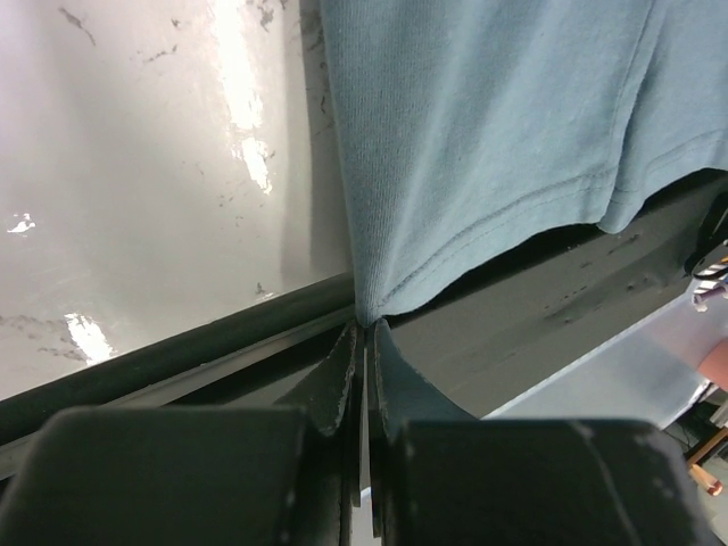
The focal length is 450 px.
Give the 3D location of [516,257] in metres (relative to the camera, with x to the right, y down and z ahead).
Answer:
(0.067, -0.008, 0.205)

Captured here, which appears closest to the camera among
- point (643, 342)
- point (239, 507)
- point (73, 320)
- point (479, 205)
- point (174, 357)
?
point (239, 507)

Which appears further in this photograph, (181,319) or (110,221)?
(181,319)

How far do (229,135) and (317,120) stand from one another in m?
0.023

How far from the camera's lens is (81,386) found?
0.119 metres

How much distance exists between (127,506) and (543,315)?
0.243 metres

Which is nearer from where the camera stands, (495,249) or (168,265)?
(168,265)

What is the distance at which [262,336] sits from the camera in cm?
14.5

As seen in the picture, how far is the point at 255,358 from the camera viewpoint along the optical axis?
0.149 m

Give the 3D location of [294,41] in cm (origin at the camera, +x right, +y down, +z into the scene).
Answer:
(-1.7, -5.2, 9.9)

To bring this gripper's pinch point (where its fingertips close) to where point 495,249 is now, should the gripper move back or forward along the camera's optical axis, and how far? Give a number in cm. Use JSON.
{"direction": "forward", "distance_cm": 2.5}

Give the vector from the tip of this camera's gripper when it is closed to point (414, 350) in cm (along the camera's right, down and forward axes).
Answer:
(2.1, 1.4, 4.5)

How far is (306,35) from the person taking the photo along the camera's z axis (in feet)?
0.327

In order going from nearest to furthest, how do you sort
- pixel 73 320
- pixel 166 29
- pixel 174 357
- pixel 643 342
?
pixel 166 29, pixel 73 320, pixel 174 357, pixel 643 342

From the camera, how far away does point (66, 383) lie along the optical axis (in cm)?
11.7

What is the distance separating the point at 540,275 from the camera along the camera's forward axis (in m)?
0.220

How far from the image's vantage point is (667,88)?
0.587 ft

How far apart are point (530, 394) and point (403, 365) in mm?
232

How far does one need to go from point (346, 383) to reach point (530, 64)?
10.8 cm

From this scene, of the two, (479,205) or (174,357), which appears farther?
(479,205)

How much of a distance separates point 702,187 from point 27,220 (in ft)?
1.075

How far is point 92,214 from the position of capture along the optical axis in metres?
0.097

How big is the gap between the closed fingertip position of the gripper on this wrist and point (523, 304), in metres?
0.111

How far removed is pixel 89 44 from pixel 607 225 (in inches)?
8.61

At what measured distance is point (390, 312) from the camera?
147 millimetres

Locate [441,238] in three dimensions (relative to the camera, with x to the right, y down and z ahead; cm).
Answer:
(2.4, -1.2, 14.9)

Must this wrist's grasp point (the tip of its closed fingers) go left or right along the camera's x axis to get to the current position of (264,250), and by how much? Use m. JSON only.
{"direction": "left", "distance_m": 0.028}
